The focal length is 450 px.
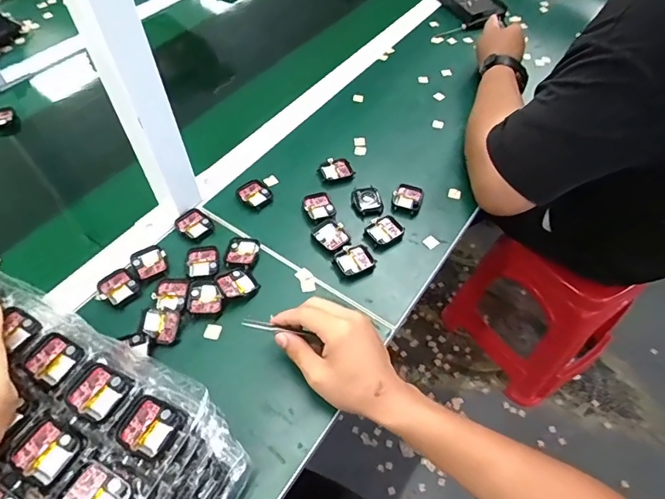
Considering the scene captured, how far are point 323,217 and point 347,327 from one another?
195 millimetres

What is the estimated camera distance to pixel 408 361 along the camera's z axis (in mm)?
1249

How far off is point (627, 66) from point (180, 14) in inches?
45.19

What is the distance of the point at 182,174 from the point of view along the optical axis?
538 mm

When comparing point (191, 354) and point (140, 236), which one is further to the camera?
point (140, 236)

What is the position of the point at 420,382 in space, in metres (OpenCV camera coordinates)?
(0.242, 0.366, 1.220)

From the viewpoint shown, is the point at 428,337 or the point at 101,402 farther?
the point at 428,337

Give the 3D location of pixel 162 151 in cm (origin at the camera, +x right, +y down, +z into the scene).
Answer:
(-18.8, -10.8, 49.7)

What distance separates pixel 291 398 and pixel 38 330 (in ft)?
0.760

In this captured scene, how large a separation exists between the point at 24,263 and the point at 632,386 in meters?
1.450

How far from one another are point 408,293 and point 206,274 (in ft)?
0.763

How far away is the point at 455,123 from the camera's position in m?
0.680

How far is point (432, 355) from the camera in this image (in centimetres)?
127.9

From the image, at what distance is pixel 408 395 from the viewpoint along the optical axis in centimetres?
41.9

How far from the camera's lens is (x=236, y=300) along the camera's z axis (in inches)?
19.86

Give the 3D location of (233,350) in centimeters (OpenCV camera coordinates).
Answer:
(-10.5, 10.7, 47.7)

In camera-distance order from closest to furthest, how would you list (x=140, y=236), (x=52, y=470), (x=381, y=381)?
(x=52, y=470) → (x=381, y=381) → (x=140, y=236)

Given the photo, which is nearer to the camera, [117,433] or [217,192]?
[117,433]

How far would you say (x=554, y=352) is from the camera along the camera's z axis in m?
1.121

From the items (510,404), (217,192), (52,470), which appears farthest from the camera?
(510,404)

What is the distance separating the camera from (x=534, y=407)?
118.2 cm

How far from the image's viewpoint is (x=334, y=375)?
0.405 metres

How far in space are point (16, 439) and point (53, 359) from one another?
0.206 ft
